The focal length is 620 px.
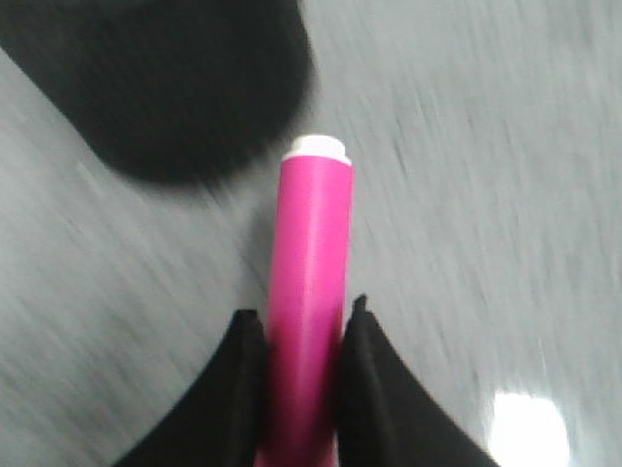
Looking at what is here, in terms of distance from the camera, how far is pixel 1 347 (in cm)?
20.5

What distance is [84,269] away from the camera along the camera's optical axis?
211 mm

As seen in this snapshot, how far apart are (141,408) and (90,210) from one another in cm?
7.0

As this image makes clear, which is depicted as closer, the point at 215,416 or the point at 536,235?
the point at 215,416

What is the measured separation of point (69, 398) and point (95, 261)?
0.044 m

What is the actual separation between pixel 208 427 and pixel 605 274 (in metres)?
0.160

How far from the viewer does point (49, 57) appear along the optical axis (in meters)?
0.143

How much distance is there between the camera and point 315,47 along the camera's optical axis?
234mm

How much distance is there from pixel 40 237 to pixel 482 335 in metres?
0.151

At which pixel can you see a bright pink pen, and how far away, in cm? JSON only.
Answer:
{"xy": [307, 283], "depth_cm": 11.4}

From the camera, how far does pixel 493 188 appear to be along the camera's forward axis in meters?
0.210

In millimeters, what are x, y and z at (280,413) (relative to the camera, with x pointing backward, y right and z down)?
(-110, -5, 31)

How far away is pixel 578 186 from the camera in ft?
0.683

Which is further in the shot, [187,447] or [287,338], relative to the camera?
[287,338]

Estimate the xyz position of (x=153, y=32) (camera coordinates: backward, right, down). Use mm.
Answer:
(-142, -37, -47)

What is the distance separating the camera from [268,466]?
110 mm

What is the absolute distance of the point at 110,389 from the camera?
198mm

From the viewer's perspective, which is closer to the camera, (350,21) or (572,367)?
(572,367)
